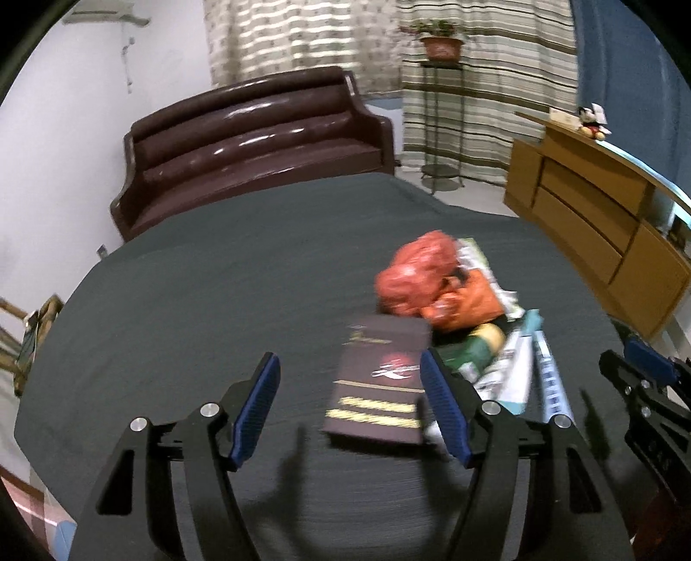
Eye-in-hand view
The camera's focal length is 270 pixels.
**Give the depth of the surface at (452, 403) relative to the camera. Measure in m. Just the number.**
0.077

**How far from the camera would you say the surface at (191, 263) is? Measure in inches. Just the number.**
11.7

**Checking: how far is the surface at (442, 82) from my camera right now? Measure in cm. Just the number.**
134.6

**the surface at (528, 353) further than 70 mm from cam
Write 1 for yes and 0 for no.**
1

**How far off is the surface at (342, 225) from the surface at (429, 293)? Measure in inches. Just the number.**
7.0

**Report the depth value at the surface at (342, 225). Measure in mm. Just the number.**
322

